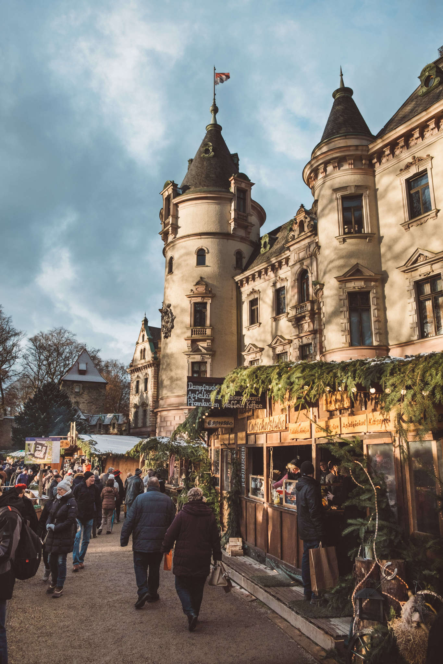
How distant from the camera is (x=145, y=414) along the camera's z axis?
48594 mm

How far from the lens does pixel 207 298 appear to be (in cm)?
3303

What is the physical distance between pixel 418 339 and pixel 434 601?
14.4m

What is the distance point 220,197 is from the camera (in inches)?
1356

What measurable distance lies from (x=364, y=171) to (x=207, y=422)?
564 inches

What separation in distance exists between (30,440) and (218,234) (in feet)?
60.6

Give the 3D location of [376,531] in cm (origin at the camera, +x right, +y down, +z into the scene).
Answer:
(193, 249, 644)

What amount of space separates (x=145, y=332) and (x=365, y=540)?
4631cm

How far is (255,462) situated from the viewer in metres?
13.2

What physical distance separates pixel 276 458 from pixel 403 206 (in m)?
11.6

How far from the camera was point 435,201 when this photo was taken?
19.0 meters

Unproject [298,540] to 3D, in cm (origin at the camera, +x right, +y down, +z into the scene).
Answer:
(133, 359, 890)

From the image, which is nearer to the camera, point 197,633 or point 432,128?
point 197,633

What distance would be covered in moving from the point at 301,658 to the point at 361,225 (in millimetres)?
18618

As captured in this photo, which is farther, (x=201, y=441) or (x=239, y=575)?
(x=201, y=441)

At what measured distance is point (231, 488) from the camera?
12500 millimetres

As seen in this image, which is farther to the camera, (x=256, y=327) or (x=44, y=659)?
(x=256, y=327)

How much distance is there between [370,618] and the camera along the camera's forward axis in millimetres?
5754

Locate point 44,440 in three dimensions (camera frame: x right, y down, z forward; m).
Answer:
(-6.65, 4.09, 19.48)

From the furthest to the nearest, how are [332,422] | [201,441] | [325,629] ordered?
[201,441]
[332,422]
[325,629]

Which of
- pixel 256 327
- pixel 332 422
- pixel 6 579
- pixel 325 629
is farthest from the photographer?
pixel 256 327

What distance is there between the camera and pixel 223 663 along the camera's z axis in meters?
5.68

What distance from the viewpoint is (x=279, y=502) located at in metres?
10.2
